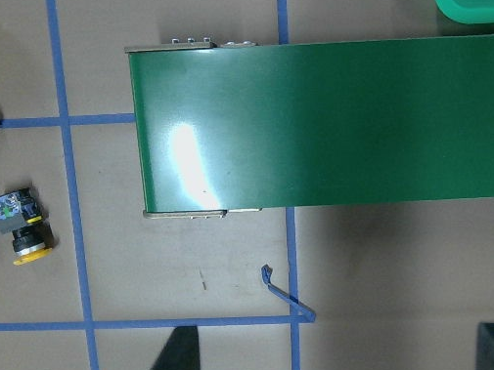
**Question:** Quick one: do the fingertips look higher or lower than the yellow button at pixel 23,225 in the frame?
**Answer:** In the frame, the fingertips appear lower than the yellow button at pixel 23,225.

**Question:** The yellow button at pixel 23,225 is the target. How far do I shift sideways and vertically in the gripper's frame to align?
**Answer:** To line the gripper up with the yellow button at pixel 23,225 in its own frame, it should move 310 millimeters to the left and 38 millimeters down.

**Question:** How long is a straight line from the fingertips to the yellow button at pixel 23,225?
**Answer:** Around 444 millimeters to the yellow button at pixel 23,225.

